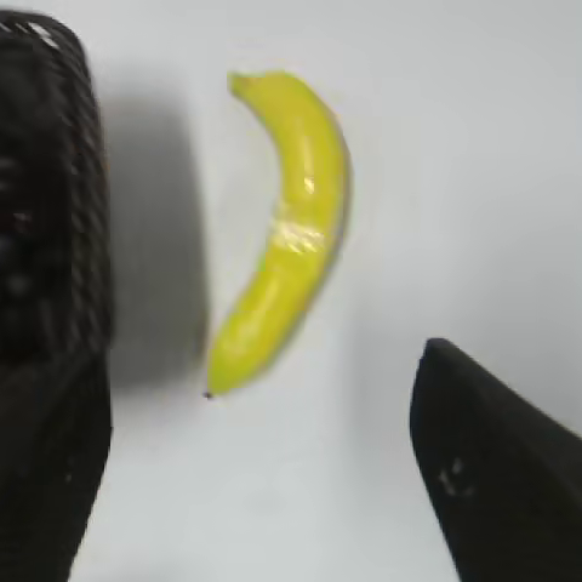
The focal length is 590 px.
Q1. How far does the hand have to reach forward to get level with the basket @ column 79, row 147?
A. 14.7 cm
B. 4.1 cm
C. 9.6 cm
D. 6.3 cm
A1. A

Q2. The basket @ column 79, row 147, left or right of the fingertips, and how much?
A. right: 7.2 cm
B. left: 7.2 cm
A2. B

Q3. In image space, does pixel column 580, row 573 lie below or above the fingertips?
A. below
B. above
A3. A

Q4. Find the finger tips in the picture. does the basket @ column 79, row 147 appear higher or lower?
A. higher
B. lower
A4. A

